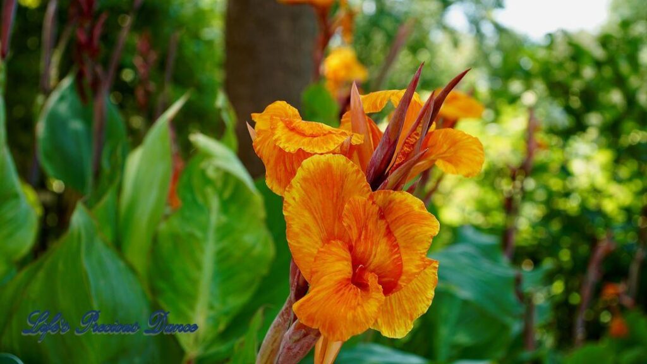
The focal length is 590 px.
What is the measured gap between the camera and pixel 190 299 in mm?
711

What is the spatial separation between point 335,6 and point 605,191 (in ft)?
5.61

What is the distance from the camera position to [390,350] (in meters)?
0.74

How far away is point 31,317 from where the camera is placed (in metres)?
0.58

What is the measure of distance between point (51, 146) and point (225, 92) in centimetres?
97

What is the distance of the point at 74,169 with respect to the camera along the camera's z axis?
108 centimetres

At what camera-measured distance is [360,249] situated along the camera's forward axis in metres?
0.33

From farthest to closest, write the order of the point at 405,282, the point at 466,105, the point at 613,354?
the point at 613,354
the point at 466,105
the point at 405,282

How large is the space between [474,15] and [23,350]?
2.24 metres

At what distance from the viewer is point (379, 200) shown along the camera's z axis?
0.32m

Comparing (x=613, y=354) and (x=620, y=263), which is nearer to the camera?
(x=613, y=354)

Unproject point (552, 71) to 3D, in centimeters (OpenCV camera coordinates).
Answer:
(88, -43, 229)

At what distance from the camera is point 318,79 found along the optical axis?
1104 millimetres

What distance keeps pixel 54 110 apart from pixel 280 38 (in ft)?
3.12

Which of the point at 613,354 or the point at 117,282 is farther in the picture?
the point at 613,354

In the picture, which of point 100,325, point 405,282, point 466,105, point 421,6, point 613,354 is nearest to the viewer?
point 405,282

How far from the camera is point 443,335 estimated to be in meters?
1.12

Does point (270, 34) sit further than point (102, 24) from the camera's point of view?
Yes

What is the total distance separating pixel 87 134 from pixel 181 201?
0.45 meters

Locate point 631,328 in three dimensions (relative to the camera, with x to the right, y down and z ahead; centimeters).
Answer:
(96, 46, 185)

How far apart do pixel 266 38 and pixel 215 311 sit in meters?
1.33

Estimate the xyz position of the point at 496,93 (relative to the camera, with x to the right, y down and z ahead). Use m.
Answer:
(0.67, -0.34, 2.29)

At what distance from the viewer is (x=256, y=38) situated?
6.22 ft
